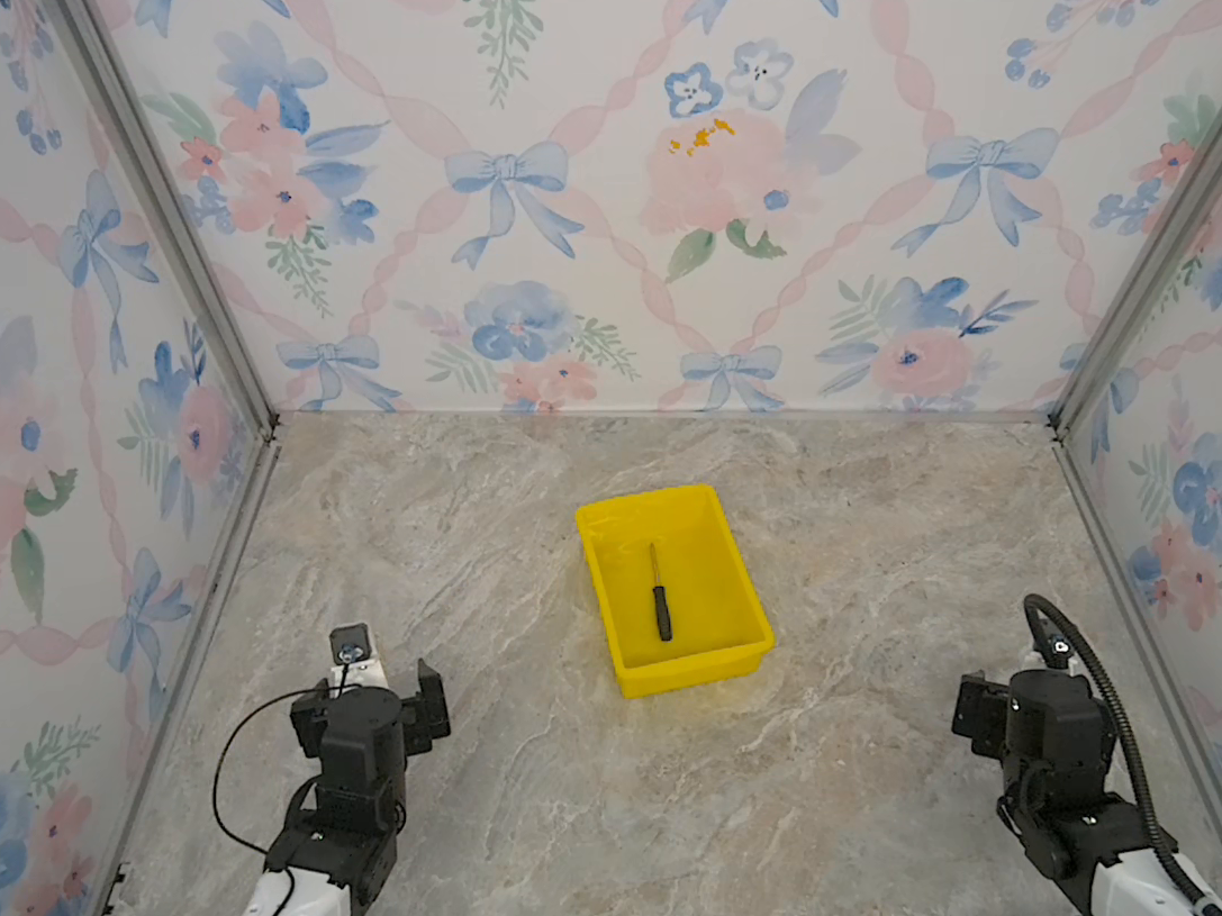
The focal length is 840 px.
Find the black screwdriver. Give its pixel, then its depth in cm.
(660, 590), 102.9 cm
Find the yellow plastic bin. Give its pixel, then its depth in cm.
(722, 627), 98.8 cm
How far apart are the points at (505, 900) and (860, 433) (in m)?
0.78
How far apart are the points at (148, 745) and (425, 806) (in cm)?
35.2
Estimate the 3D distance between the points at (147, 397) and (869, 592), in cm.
89.3
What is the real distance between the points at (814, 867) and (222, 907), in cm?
58.3
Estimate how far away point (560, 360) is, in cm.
118.4
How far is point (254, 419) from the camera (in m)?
1.23
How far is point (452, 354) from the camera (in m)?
1.18
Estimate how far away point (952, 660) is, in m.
0.98
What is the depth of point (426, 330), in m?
1.15
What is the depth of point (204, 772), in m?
0.90
